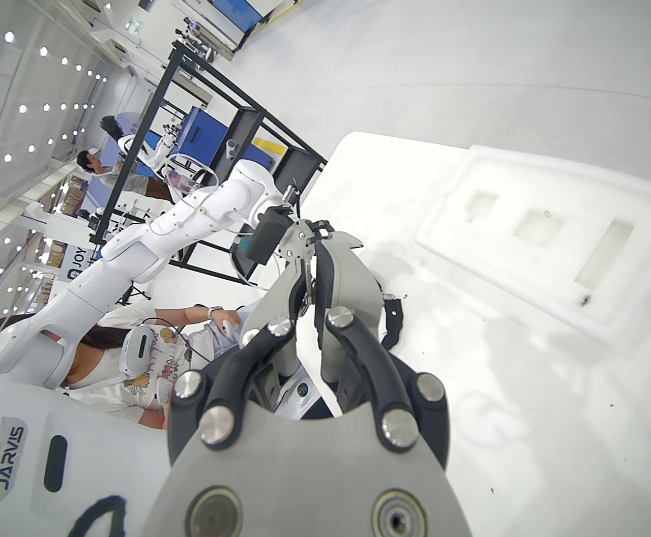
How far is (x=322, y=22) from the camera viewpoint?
2779 millimetres

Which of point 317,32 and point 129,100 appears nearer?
point 317,32

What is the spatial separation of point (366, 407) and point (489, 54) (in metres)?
1.768

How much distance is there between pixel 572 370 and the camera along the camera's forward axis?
28.2cm

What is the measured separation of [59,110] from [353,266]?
6.912 meters

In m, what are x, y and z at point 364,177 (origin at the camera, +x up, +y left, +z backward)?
(0.208, -0.119, -0.643)

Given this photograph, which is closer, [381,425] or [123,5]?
[381,425]

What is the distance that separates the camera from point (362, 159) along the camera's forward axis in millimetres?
665

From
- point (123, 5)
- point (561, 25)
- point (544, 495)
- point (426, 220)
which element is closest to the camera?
point (544, 495)

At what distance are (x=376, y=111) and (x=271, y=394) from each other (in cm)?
190.4

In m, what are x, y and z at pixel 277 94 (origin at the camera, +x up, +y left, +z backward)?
(1.997, 0.512, -2.959)

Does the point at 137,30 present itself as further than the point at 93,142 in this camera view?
No

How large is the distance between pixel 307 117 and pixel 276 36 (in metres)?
2.965

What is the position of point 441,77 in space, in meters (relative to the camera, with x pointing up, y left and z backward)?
(1.026, -0.699, -1.333)

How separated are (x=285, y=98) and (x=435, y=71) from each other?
1.908 metres

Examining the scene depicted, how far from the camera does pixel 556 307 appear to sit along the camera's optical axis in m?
0.291

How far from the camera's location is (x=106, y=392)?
67.2 centimetres

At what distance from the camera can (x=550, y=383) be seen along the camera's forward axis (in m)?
0.294

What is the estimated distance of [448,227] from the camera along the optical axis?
42.1 centimetres

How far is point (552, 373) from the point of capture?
29.6 cm

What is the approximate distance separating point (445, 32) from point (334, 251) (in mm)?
2051

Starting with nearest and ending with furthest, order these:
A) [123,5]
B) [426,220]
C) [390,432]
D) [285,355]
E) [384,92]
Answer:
1. [390,432]
2. [285,355]
3. [426,220]
4. [384,92]
5. [123,5]

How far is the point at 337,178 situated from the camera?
0.720 meters
